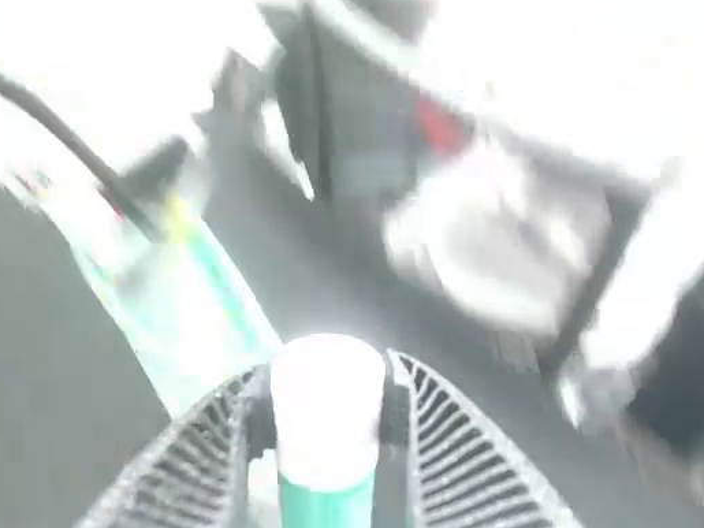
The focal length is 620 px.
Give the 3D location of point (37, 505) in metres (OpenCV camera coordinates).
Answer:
(-0.167, 0.129, 0.333)

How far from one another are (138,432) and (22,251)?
0.648 ft

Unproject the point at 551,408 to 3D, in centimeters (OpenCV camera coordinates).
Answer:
(17.4, 12.5, 53.3)

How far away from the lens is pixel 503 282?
0.700m

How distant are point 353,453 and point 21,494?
0.287 meters

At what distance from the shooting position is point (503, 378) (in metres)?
0.547

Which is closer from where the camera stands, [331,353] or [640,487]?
[331,353]

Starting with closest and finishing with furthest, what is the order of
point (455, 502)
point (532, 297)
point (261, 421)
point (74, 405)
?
point (455, 502)
point (261, 421)
point (74, 405)
point (532, 297)

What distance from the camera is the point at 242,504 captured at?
94 millimetres

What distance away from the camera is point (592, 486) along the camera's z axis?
18.59 inches

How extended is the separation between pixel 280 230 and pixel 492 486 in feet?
1.814

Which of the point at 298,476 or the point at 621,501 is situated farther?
the point at 621,501

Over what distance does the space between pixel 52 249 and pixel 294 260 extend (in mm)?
206

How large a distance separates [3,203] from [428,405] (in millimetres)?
525

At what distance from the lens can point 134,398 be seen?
1.343ft

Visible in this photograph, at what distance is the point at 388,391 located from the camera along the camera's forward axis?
126 mm

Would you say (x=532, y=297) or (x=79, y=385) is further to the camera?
(x=532, y=297)

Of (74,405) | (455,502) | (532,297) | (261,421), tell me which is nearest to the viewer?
(455,502)

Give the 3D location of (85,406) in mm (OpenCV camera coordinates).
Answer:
(-167, 90, 393)

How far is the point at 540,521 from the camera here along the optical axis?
0.277ft

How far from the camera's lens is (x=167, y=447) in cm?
10.0

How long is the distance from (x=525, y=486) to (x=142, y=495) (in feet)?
0.183

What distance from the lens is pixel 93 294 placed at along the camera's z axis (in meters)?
0.476
